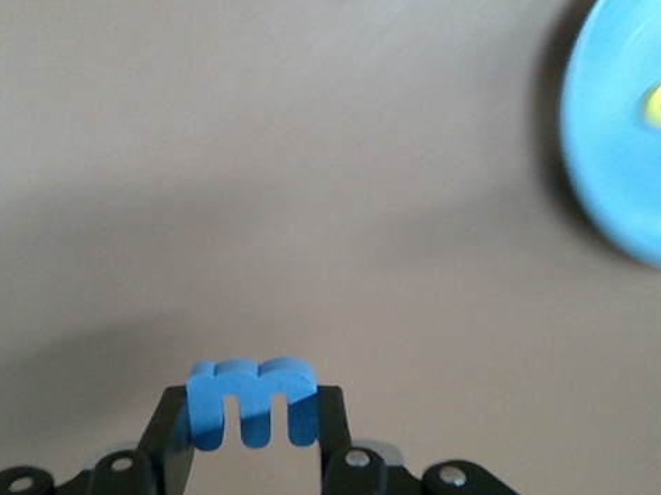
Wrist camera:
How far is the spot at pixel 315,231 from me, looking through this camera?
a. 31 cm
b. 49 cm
a
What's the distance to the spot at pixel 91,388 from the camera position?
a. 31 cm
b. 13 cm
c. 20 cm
a
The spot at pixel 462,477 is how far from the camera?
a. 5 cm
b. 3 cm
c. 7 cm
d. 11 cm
d
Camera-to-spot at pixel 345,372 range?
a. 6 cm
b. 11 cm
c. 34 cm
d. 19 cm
c
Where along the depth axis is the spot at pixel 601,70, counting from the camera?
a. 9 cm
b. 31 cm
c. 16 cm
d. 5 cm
b
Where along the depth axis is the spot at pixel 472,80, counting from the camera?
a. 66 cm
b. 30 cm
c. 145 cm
b
